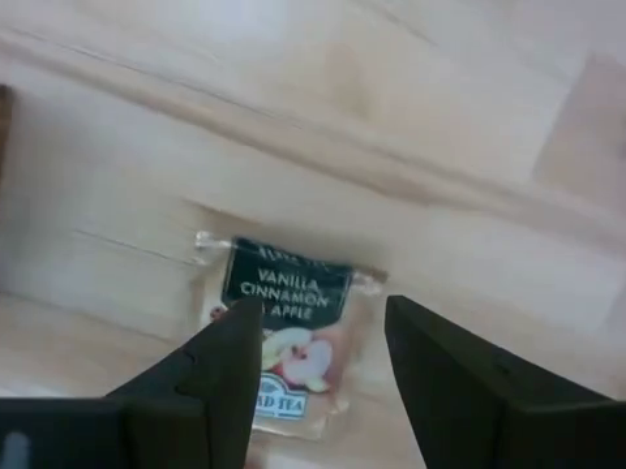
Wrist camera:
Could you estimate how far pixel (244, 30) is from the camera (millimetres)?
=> ~134 mm
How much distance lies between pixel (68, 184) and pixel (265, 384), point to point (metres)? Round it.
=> ~0.10 m
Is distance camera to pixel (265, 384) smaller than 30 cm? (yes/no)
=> Yes
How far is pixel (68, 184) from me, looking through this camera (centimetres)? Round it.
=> ~14 cm
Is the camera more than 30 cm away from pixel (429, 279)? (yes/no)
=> No
